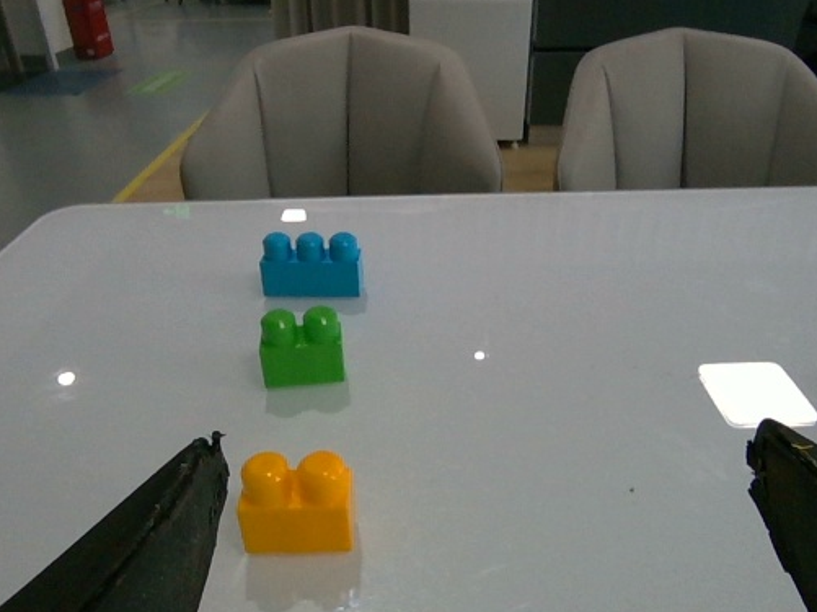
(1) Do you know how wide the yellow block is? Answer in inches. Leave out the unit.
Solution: 2.5
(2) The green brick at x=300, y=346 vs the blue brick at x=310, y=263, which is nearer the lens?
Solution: green brick
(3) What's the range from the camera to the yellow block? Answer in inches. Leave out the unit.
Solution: 14.4
